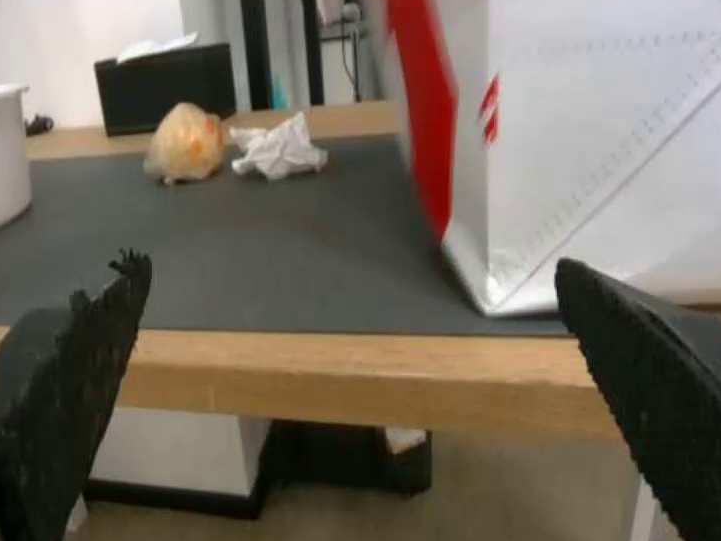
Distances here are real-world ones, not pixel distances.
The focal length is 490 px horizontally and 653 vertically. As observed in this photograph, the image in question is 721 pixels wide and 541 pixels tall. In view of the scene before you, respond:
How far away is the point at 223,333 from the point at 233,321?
0.01m

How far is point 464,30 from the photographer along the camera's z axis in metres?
0.23

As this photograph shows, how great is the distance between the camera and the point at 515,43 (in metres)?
0.22

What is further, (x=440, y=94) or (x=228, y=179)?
(x=228, y=179)

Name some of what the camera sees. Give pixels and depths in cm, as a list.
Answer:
- beige ball (184,143): 49.3 cm
- crumpled napkin (280,146): 48.2 cm
- bag (634,112): 21.7 cm

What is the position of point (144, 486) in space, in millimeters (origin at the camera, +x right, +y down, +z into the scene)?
(-562, 421, 1225)

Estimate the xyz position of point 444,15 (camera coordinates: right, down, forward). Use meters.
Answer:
(0.040, -0.093, 0.242)

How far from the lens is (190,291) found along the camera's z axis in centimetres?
30.0

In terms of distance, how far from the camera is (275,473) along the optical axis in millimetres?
1268

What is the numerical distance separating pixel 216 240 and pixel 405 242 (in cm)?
14.3

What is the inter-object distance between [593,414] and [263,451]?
3.836 feet

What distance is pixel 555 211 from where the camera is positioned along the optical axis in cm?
23.0

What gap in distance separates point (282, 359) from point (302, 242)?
125mm

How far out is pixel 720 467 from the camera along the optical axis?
8.0cm

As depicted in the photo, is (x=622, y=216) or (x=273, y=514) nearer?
(x=622, y=216)

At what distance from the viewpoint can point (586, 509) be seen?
3.929 feet

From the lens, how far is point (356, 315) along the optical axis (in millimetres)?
260

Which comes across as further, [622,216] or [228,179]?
[228,179]
